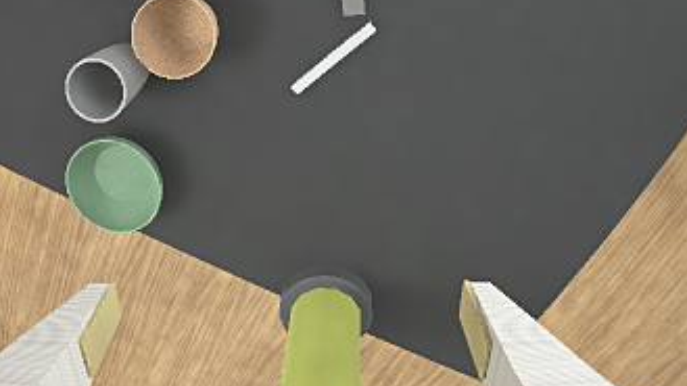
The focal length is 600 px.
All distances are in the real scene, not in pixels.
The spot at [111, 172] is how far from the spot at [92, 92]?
9 cm
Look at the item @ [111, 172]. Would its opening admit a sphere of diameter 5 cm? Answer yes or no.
Yes
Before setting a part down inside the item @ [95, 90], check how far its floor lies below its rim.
6 cm
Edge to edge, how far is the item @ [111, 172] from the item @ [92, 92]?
3 cm
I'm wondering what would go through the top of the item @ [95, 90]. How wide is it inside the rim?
5 cm
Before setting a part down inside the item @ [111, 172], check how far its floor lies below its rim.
3 cm
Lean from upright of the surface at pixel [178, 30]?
89 degrees
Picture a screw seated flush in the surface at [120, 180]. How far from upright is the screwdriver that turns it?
0 degrees
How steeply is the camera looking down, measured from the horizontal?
64 degrees
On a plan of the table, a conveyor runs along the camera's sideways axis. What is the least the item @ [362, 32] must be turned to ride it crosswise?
48 degrees
